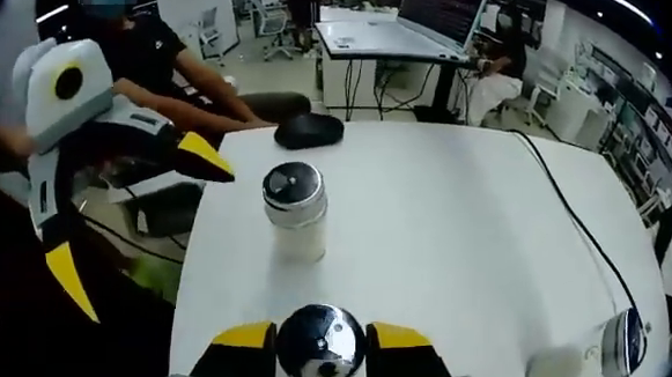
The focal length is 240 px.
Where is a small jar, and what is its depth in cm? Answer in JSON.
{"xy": [294, 193], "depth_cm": 16.3}
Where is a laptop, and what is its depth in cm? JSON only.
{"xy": [428, 24], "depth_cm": 38.0}
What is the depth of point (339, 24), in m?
0.470
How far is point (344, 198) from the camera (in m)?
0.276
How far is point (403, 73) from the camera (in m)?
1.813
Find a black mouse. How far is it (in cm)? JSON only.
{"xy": [307, 130], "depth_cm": 33.4}
